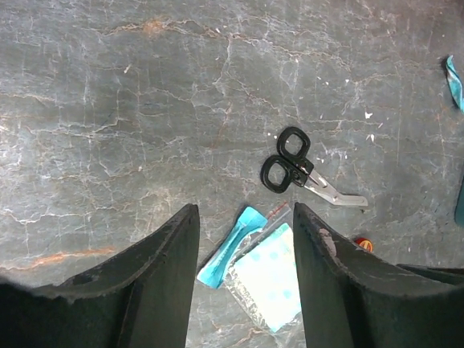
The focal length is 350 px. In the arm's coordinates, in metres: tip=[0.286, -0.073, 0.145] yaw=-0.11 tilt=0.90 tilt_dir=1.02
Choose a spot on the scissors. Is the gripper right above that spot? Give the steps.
Scissors: pixel (293, 162)
Where the gripper would land: (162, 178)
Error right in the image ≈ 0.122 m
Error up in the image ≈ 0.007 m
Image right, in the arm's axes = (cos(yaw), sin(yaw)) = (cos(-0.11), sin(-0.11)) = (0.994, -0.110)
Image up, in the arm's axes = (-sin(yaw), cos(yaw)) = (0.110, 0.994)
Move = error right × image right + error up × image up = 0.122 × (0.994, -0.110) + 0.007 × (0.110, 0.994) = (0.122, -0.006) m
New position = tip + move = (0.286, -0.073) + (0.122, -0.006) = (0.408, -0.079) m
Distance to move = √(0.122² + (-0.006)²) = 0.122 m
Lined up (within 0.02 m)? 0.122 ≥ 0.02, so no
